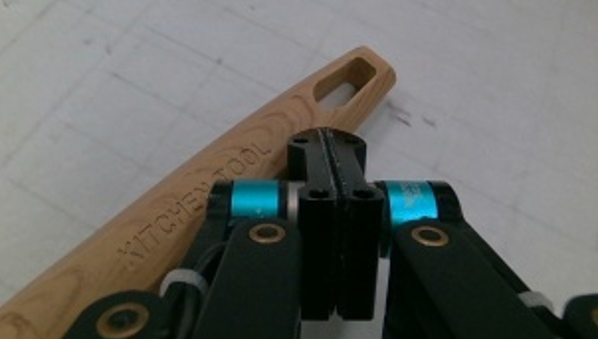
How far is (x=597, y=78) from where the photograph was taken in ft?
0.480

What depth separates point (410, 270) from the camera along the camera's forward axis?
2.46 inches

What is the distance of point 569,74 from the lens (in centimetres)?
14.5

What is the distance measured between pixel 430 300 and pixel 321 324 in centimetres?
4.8

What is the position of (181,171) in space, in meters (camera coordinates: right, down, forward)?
(-0.024, 0.000, 0.086)

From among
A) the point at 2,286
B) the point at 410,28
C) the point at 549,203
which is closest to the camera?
the point at 2,286

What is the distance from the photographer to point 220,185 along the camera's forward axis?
78 mm

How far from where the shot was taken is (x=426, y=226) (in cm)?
7.1

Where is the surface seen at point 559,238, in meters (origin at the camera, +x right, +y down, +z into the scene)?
(0.069, 0.018, 0.118)

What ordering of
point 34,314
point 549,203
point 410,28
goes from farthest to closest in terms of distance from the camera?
point 410,28 > point 549,203 > point 34,314

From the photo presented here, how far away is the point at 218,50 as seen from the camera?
0.420 ft

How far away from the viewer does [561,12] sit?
15.8cm

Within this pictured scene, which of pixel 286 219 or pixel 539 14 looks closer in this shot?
pixel 286 219

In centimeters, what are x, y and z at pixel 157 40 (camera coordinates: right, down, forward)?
(-4.3, -3.9, 12.6)

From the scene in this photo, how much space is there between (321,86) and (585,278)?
0.084m

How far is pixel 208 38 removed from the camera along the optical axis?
0.425 feet

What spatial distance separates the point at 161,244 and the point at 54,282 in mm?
18

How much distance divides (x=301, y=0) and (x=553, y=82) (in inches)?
3.43

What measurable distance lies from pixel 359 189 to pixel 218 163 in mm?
30

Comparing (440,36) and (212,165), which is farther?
(440,36)

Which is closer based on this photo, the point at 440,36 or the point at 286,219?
the point at 286,219

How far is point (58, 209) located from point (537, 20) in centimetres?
16.6

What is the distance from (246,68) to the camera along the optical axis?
12.7 cm
